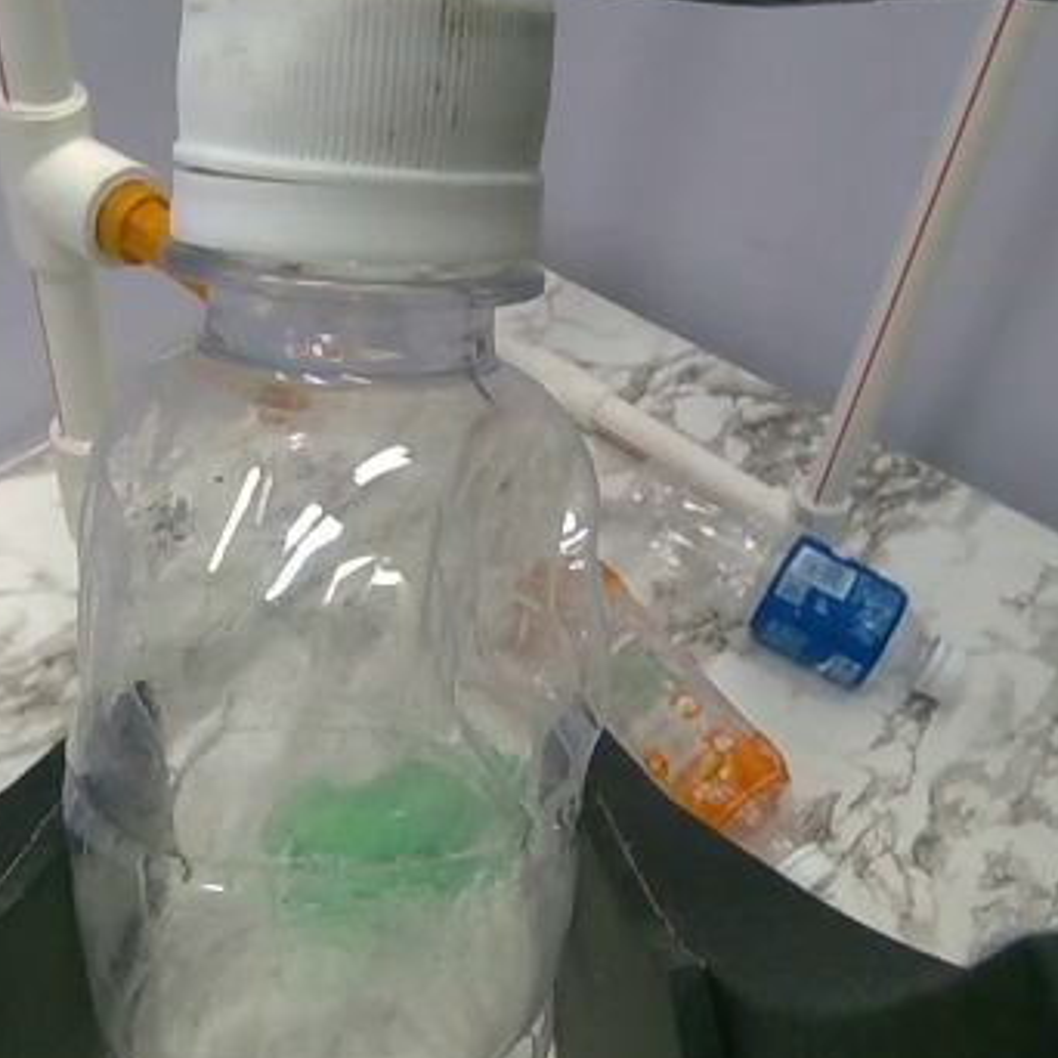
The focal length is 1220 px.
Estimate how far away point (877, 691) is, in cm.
68.5
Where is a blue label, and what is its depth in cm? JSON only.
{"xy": [824, 610], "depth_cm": 65.8}
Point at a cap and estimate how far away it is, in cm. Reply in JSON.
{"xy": [357, 100], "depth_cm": 8.6}
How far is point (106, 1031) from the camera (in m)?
0.110
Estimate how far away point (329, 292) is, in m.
0.091
